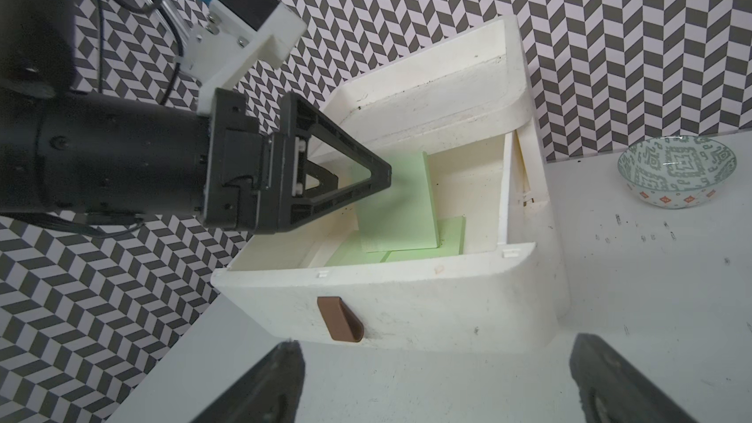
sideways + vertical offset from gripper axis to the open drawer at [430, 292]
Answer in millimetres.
Right 5 millimetres, down 40 millimetres.
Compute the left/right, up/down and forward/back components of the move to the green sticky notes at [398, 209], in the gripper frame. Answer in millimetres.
Left 18 millimetres, down 59 millimetres, forward 167 millimetres.
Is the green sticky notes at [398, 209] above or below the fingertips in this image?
Above.
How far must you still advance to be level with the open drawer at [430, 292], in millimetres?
Approximately 59 millimetres.
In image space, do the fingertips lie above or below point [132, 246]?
Below.
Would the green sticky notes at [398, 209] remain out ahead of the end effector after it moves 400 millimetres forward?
No.
